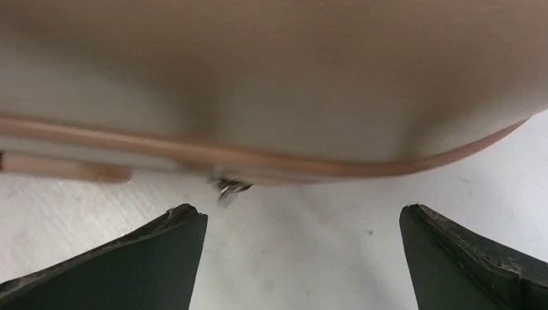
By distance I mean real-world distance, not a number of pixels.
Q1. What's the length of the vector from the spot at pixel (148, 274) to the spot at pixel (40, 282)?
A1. 3.0 centimeters or so.

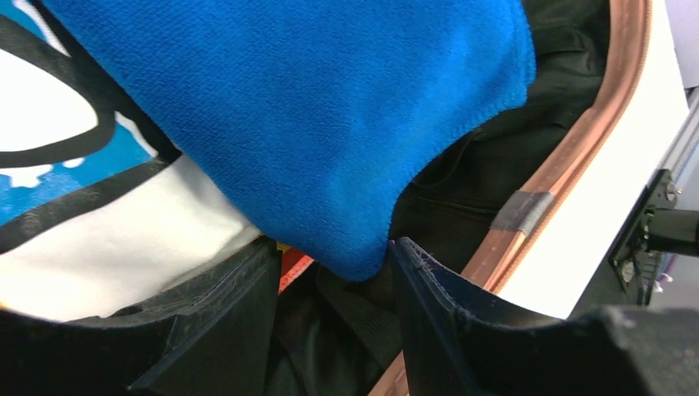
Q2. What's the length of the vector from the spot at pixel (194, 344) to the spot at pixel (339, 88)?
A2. 9.0 centimeters or so.

